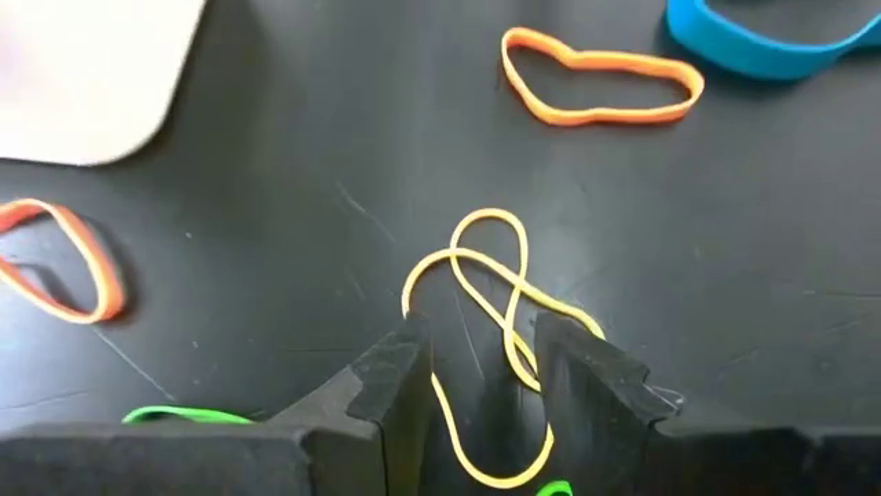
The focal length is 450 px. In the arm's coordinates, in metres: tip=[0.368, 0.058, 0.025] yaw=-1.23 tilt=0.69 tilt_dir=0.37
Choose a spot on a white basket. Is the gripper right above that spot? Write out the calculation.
White basket: pixel (83, 69)
Where the gripper would land: (479, 347)
Offset right in the picture ≈ -0.145 m
Offset up in the picture ≈ 0.100 m
Picture right, in the arm's axes = (cos(yaw), sin(yaw)) = (cos(-1.23), sin(-1.23)) = (0.334, -0.942)
Picture up, in the arm's axes = (-sin(yaw), cos(yaw)) = (0.942, 0.334)
Move = offset right * picture right + offset up * picture up = -0.145 * (0.334, -0.942) + 0.100 * (0.942, 0.334) = (0.046, 0.170) m
Target = tip + move = (0.368, 0.058) + (0.046, 0.170) = (0.414, 0.228) m
Distance to move = sqrt(0.046^2 + 0.170^2) = 0.176 m
Lined up (within 0.02 m)? 0.176 >= 0.02, so no
